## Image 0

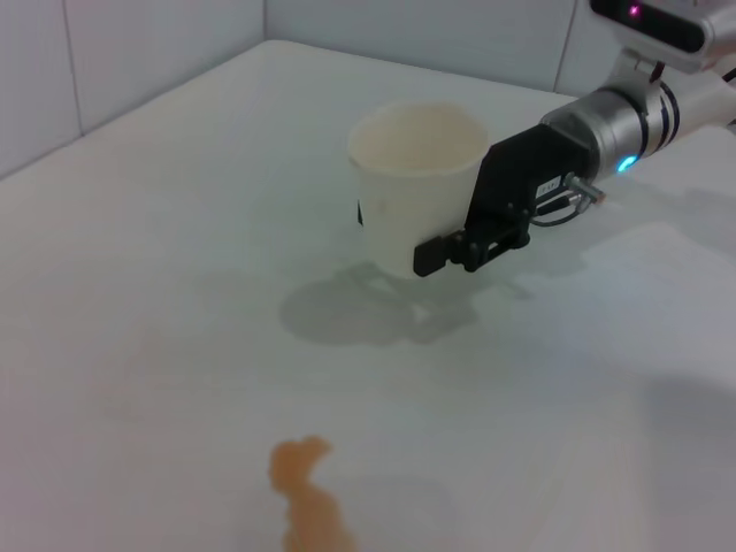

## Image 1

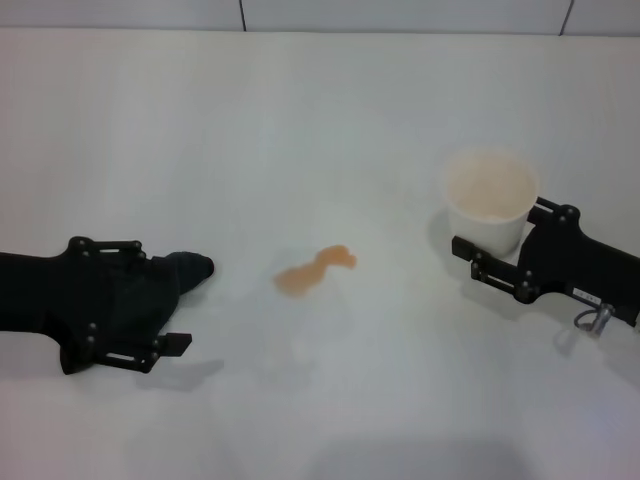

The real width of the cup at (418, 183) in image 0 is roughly 0.070 m.
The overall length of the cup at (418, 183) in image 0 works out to 0.100 m.
